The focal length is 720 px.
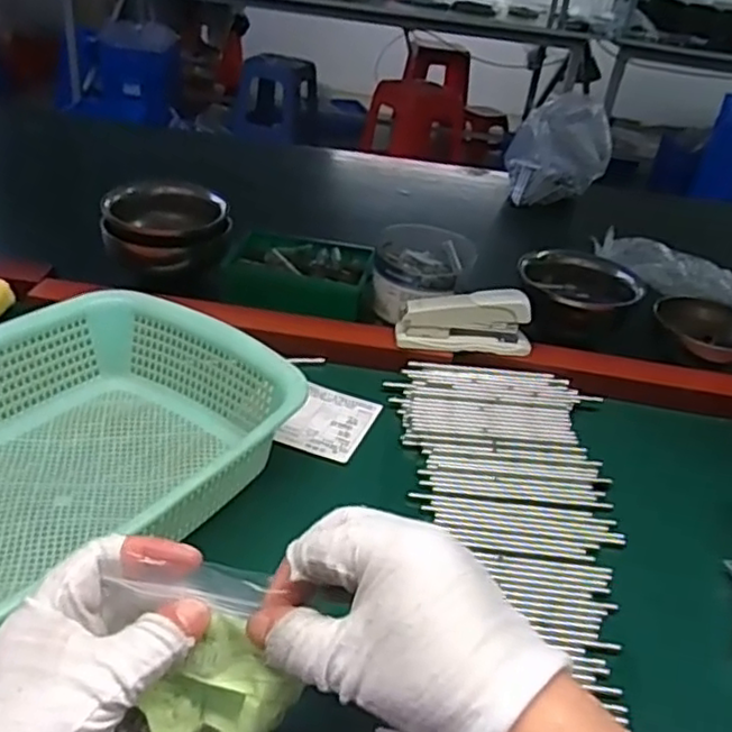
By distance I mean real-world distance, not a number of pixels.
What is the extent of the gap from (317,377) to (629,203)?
2.169ft

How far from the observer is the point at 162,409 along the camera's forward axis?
574 mm

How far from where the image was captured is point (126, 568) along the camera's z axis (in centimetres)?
30.8

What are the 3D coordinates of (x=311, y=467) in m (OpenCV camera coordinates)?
(-0.041, 0.077, 0.544)

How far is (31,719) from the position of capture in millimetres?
260

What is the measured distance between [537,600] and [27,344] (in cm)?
40.5

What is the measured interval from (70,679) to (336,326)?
46.6 centimetres

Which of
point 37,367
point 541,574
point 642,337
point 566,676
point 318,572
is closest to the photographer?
point 566,676

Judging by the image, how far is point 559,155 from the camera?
40.39 inches

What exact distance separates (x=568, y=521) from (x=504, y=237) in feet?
2.419

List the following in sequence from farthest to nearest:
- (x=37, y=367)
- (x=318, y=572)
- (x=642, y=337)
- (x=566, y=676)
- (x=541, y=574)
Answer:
(x=642, y=337) → (x=37, y=367) → (x=541, y=574) → (x=318, y=572) → (x=566, y=676)

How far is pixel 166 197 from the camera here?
775 mm

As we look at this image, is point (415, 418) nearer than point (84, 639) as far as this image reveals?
No

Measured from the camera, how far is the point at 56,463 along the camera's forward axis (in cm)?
51.5

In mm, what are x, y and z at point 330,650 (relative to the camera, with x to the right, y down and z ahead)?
(-14, 109, 274)

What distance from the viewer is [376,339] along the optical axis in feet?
2.222

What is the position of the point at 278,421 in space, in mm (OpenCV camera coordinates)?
(-57, 36, 470)

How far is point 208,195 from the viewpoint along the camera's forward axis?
774 millimetres

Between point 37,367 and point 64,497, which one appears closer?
point 64,497

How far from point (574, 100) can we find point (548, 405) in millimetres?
556

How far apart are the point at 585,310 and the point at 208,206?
0.413 metres

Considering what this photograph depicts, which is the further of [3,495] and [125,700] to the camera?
[3,495]

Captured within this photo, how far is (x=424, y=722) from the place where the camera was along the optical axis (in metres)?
0.257
